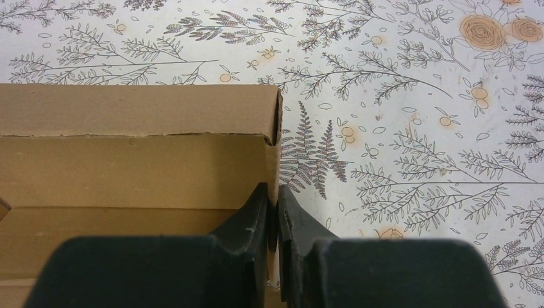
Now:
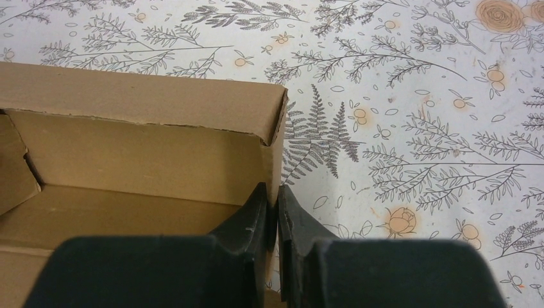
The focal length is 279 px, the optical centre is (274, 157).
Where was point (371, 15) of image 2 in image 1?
[358, 29]
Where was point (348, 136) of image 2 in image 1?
[335, 155]
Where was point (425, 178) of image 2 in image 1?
[412, 197]
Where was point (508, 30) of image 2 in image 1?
[490, 47]
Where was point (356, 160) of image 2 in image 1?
[344, 180]
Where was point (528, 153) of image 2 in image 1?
[511, 171]
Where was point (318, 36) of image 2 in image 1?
[305, 51]
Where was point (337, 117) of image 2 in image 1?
[324, 135]
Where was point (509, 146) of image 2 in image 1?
[493, 165]
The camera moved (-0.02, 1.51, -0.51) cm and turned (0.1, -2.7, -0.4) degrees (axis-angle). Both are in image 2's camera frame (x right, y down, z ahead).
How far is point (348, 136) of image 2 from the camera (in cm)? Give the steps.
Same point in image 1: (335, 155)
Lens distortion: small
Without the rotation = (335, 155) rotated by (-0.1, 2.7, 0.4) degrees = (349, 156)
Disparity in y = 156 - 136 = 20 px
Pixels from centre = 156 - 157 = -1 px
Depth = (focal length × move down - pixels from centre × move ahead) / disparity = (279 × 1.51 - (-1) × (-0.51)) / 20 = (421.29 - 0.51) / 20 = 420.78 / 20 = 21.0 cm
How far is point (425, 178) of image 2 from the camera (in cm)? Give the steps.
Same point in image 1: (412, 197)
Lens distortion: small
Without the rotation = (412, 197) rotated by (-0.1, 2.7, 0.4) degrees = (429, 200)
Disparity in y = 200 - 178 = 22 px
Pixels from centre = 200 - 157 = 43 px
Depth = (focal length × move down - pixels from centre × move ahead) / disparity = (279 × 1.51 - 43 × (-0.51)) / 22 = (421.29 - (-21.93)) / 22 = 443.22 / 22 = 20.1 cm
